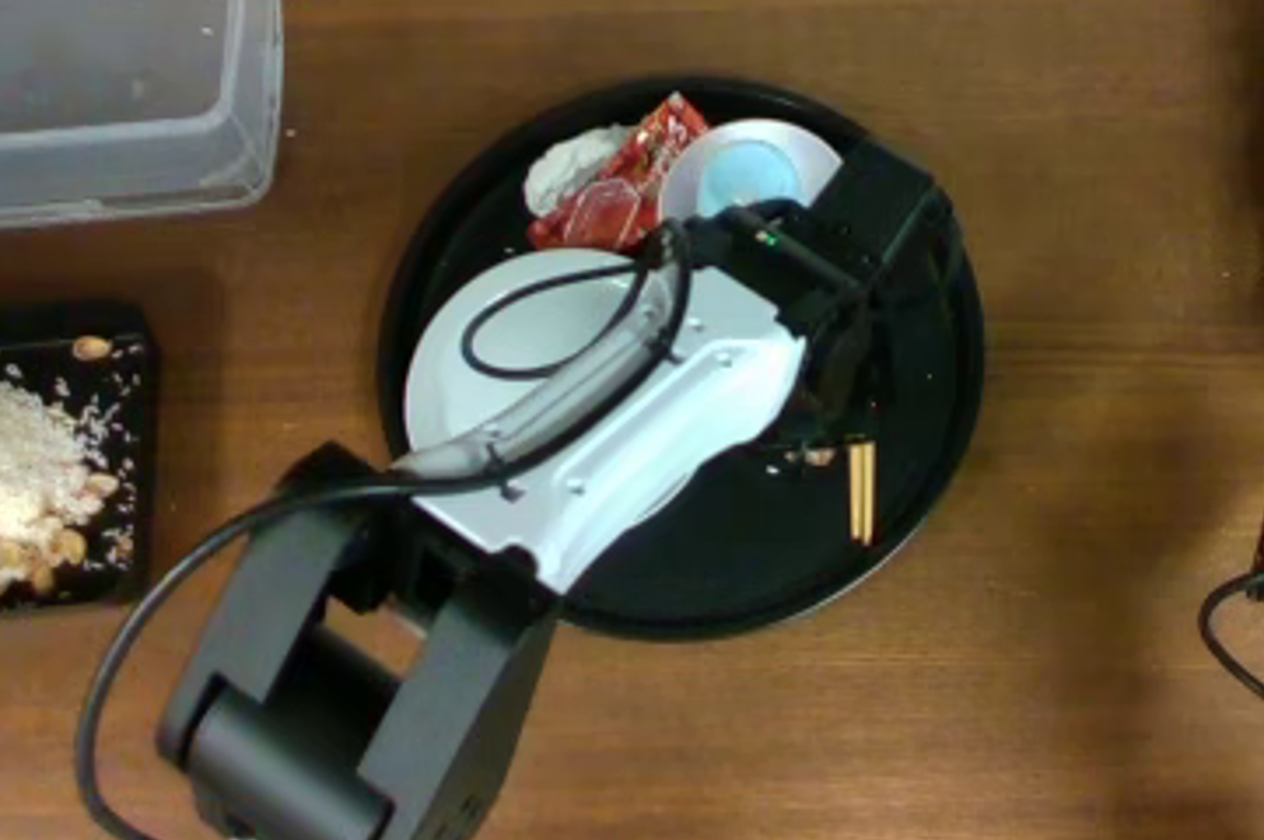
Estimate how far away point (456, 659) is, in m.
0.456
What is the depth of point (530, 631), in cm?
45.3
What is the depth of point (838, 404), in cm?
80.8
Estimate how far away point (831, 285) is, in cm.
63.2
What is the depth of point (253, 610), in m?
0.474
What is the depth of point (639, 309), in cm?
58.8
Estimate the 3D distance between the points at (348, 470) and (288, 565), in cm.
3.2
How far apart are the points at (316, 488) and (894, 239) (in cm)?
32.1
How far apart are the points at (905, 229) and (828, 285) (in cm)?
10.2
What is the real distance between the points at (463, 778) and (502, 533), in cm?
7.2
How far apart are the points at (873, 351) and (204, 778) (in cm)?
41.0
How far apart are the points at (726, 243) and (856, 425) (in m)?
0.202
